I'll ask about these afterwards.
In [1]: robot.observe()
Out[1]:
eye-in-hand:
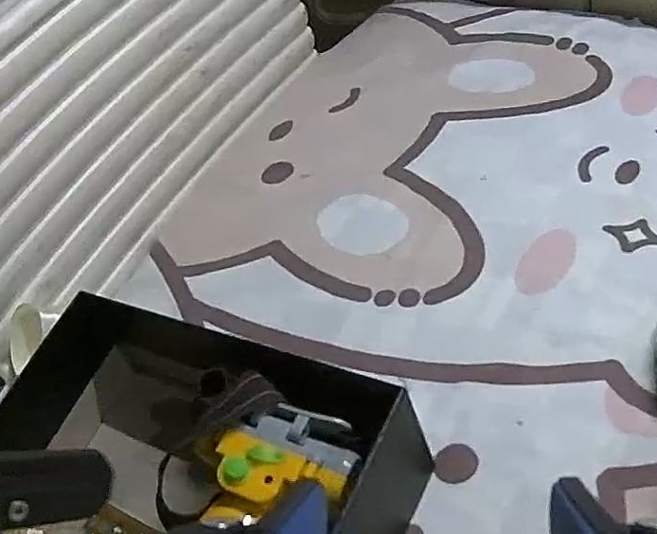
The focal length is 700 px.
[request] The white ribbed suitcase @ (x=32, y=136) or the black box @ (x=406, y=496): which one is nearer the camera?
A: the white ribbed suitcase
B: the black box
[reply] B
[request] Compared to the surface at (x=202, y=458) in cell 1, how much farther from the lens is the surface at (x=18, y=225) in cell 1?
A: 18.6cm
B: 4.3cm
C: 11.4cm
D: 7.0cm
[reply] C
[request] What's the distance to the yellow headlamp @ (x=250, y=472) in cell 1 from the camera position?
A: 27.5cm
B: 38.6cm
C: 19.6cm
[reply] A
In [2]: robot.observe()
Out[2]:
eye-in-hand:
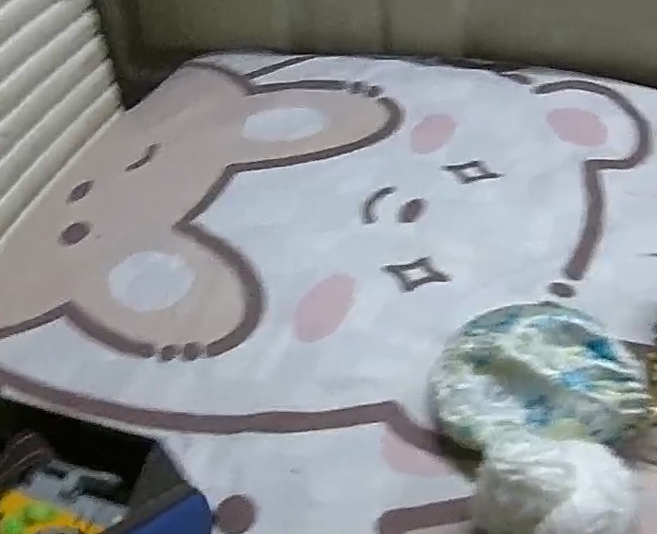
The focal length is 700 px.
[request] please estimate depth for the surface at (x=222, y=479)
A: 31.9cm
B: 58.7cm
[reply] A
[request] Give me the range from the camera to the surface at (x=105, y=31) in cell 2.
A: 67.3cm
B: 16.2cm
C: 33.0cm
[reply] A
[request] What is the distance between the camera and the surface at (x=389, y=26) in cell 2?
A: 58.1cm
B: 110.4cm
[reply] A
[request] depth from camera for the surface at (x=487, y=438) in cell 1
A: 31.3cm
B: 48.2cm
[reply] A
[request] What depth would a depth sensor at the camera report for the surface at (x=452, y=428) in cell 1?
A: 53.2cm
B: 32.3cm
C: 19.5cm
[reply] B
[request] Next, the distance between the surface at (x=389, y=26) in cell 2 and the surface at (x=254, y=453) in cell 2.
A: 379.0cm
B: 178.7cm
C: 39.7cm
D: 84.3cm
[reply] C
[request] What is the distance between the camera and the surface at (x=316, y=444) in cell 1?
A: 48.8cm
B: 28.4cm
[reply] B
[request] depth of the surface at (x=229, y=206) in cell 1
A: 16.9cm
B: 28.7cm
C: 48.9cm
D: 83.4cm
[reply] C
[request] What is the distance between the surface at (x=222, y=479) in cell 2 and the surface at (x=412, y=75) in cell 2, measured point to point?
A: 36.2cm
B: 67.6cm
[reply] A
